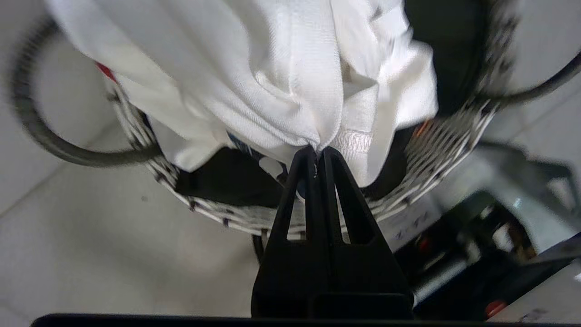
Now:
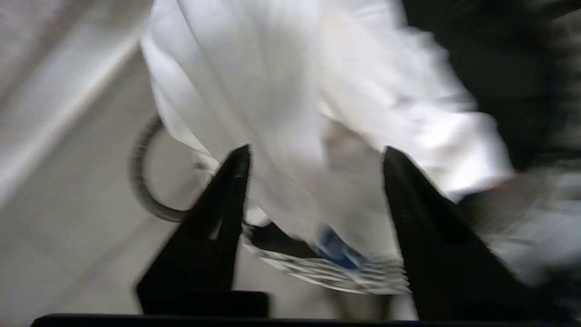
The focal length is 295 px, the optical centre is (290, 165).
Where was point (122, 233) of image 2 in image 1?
out of view
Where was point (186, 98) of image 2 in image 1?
out of view
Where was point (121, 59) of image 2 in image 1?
out of view
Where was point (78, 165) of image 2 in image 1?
out of view
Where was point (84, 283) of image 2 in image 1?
out of view
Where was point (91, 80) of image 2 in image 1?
out of view
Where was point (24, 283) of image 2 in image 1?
out of view
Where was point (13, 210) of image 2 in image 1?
out of view
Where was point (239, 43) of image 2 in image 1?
out of view
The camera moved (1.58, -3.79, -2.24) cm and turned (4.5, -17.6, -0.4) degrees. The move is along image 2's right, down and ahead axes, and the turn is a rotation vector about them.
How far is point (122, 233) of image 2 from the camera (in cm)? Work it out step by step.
Same point in image 1: out of view, so can't triangulate
Depth by eye ≈ 72.1 cm
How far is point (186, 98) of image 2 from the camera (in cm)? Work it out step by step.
Same point in image 1: out of view, so can't triangulate
Depth by eye ≈ 18.5 cm
